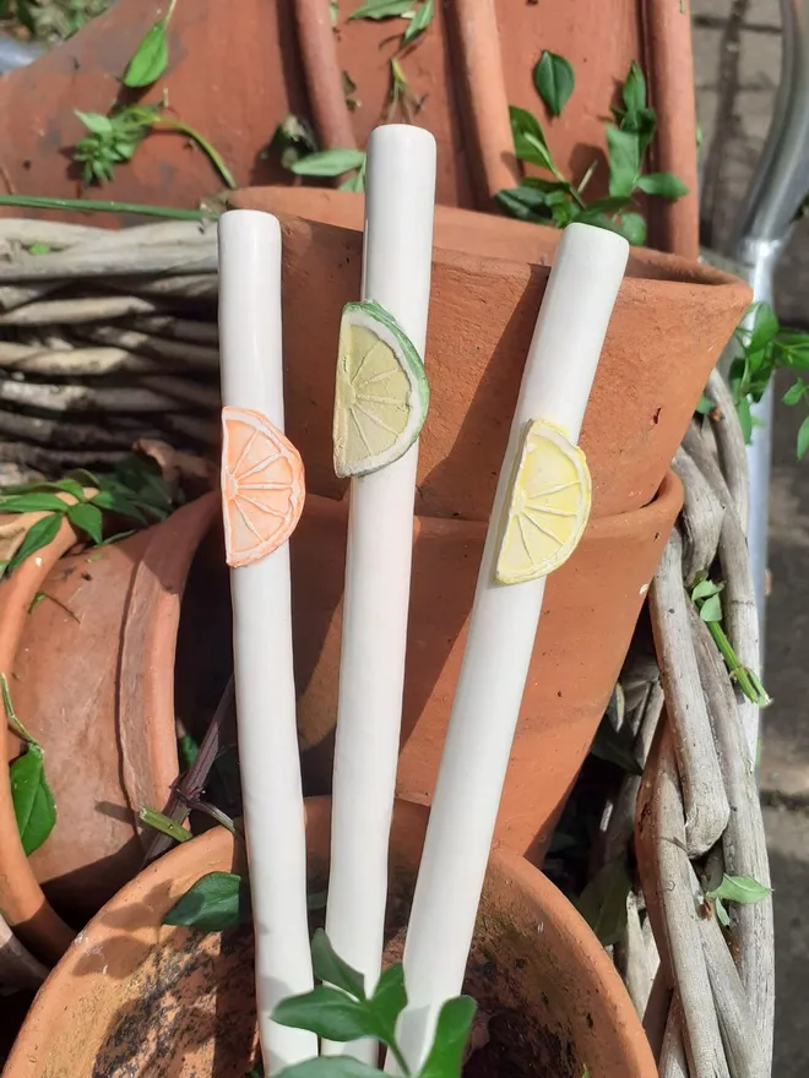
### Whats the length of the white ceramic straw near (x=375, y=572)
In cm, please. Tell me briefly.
18.8 cm, roughly.

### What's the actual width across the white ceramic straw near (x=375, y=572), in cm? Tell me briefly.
I'd say 1.2 cm.

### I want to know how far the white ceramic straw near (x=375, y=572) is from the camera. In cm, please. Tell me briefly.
26.5 cm from the camera.

